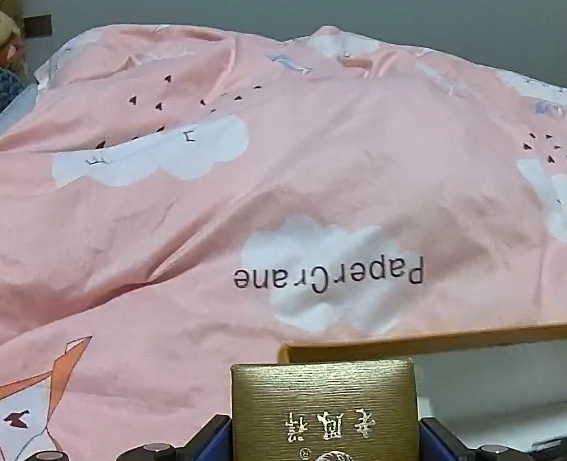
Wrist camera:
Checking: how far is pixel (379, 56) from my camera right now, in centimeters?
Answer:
About 77 centimeters
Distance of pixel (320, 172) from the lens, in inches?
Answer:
About 17 inches
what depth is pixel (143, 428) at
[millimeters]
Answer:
About 284 millimeters
